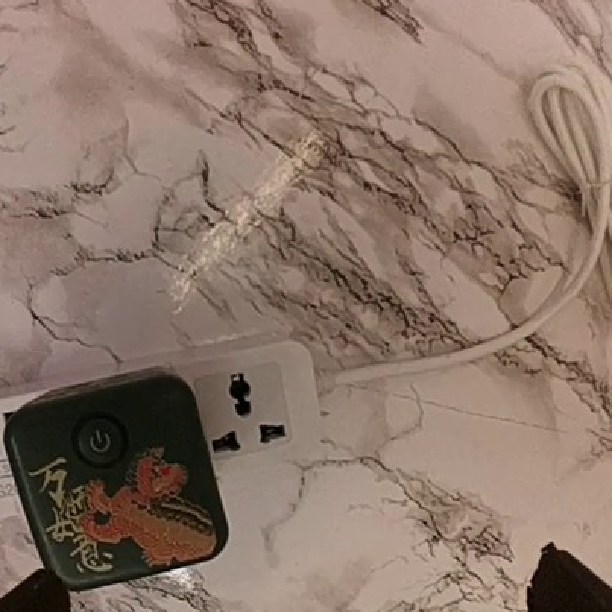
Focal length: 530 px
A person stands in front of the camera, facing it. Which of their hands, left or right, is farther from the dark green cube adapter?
Left.
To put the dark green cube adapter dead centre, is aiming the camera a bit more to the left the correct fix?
Yes.
